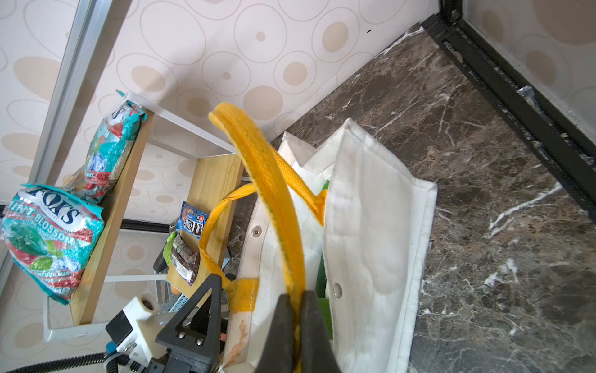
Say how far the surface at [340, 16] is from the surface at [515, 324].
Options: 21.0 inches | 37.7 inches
21.0 inches
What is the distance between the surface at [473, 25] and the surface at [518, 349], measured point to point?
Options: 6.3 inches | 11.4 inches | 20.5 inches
20.5 inches
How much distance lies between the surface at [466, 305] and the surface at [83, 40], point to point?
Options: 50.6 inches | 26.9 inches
26.9 inches
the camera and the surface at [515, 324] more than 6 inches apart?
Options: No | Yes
Yes
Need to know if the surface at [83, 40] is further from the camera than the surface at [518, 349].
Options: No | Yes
Yes
